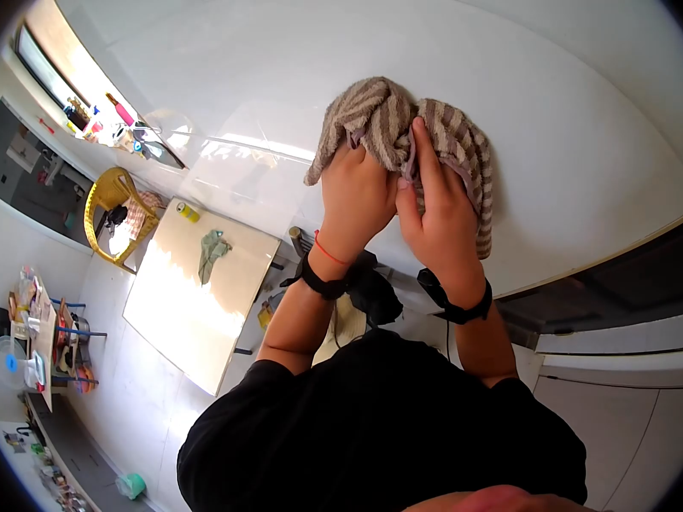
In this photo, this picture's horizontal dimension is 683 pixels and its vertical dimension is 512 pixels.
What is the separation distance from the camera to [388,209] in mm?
271

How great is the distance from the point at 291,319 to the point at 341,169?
21.8 centimetres

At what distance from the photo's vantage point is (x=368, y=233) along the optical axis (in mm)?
287

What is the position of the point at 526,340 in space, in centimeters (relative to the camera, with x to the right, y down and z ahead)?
(120.0, 56.2, 133.3)

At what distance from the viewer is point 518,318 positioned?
1.275 m

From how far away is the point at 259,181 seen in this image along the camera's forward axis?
3.865ft

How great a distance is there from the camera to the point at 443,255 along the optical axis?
25.0 cm

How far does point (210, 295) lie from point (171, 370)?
1002mm

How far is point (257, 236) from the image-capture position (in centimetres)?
116.2

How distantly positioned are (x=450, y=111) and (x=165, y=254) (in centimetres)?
144.4

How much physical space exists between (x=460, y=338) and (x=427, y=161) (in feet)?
0.893

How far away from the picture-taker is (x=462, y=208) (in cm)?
23.3

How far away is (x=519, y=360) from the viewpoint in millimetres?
1319

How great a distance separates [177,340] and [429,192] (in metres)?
1.323

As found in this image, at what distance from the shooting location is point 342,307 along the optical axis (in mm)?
1046

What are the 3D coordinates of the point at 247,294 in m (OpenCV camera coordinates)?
(-0.415, 0.170, 1.098)

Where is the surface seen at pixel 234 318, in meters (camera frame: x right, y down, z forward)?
(-0.470, 0.274, 1.066)

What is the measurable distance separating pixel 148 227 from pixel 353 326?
1.486 m
